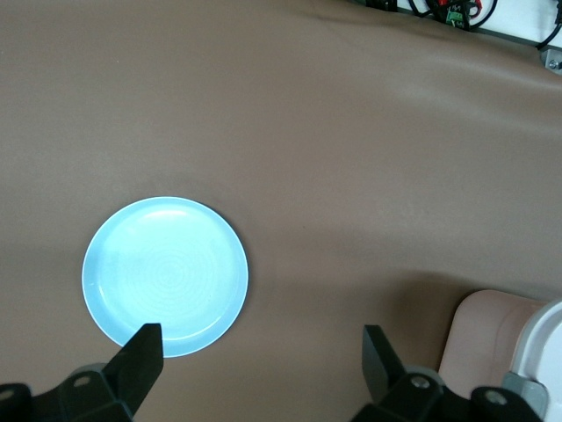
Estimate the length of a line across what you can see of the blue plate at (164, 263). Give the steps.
Actual size ~ 17.9 cm
Edge pixels: (86, 255), (245, 295)
Size in pixels = sqrt((245 - 86)**2 + (295 - 255)**2) = 164 px
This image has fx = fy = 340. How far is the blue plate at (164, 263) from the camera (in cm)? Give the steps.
Depth = focal length * actual size / size in pixels = 340 * 17.9 / 164 = 37.1 cm
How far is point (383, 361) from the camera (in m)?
0.119
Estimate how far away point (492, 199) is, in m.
0.453
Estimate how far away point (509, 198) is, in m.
0.458
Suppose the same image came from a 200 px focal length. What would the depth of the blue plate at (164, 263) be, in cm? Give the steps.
Depth = focal length * actual size / size in pixels = 200 * 17.9 / 164 = 21.8 cm
